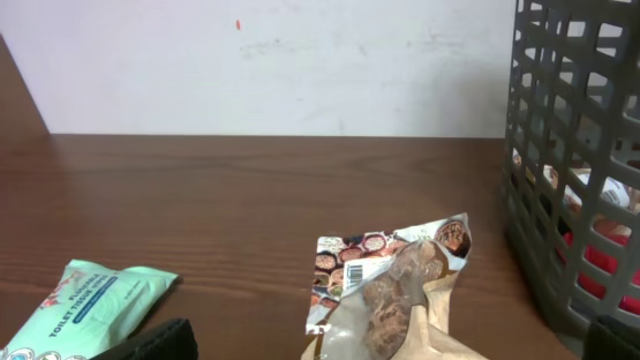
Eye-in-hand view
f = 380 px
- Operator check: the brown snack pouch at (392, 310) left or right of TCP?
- right
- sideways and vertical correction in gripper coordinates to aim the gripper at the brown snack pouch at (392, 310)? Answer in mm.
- 15 mm to the right, then 104 mm down
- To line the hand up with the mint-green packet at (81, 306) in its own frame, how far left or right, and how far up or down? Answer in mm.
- 206 mm to the left, then 106 mm down
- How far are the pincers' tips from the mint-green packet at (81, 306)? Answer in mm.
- approx. 268 mm
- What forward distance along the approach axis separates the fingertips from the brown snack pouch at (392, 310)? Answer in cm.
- approx. 12.9 cm
